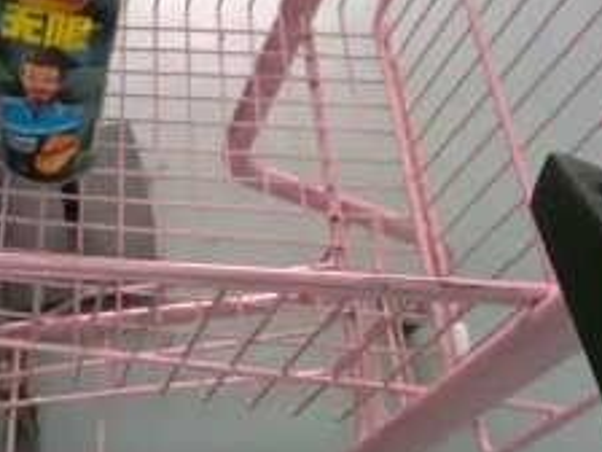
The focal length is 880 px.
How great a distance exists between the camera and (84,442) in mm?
1061

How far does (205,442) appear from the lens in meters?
1.090

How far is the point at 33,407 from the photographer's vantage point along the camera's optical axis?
1040 mm

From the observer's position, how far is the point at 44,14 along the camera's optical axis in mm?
453

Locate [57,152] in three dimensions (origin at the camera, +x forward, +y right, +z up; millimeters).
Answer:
(532, -153, 46)

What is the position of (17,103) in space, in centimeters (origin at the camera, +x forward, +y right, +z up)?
(49.6, -16.7, 7.2)

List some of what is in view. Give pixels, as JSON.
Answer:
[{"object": "cart", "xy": [154, 278]}]

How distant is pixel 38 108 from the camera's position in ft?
1.637

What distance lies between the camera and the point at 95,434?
1070 millimetres

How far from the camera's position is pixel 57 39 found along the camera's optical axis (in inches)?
18.21

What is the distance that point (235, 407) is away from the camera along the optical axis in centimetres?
111.7
